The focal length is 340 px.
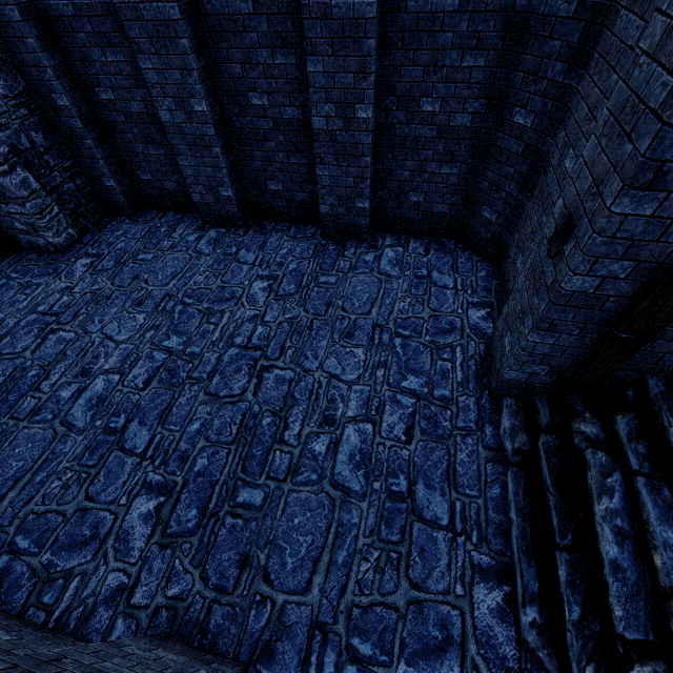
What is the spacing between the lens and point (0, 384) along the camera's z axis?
5.09m

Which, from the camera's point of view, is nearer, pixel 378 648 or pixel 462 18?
pixel 378 648

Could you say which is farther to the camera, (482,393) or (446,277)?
(446,277)

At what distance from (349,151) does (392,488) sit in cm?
517

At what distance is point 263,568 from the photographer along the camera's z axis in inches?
139

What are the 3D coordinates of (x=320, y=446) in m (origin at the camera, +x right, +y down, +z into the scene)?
(-0.21, 1.41, 4.31)

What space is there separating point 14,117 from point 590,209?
875 cm

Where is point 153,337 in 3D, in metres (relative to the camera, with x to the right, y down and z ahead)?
(-3.03, 0.01, 5.56)

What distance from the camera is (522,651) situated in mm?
3059

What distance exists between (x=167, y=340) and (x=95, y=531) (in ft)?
8.98

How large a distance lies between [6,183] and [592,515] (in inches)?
379

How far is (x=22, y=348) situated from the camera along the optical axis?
551cm

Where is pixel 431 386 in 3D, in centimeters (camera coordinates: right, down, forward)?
(135, 71, 478)

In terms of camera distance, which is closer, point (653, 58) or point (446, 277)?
point (653, 58)

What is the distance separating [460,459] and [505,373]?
1.19 meters

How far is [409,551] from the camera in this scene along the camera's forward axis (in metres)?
3.57

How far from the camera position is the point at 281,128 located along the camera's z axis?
19.5ft

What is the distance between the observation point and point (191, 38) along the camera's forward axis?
5.00m

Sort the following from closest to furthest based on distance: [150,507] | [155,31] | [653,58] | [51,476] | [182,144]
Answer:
1. [653,58]
2. [150,507]
3. [51,476]
4. [155,31]
5. [182,144]

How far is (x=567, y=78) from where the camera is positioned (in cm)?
411

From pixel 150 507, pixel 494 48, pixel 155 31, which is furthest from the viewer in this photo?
pixel 155 31

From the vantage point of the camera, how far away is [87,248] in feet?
23.5

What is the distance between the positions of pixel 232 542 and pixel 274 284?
162 inches
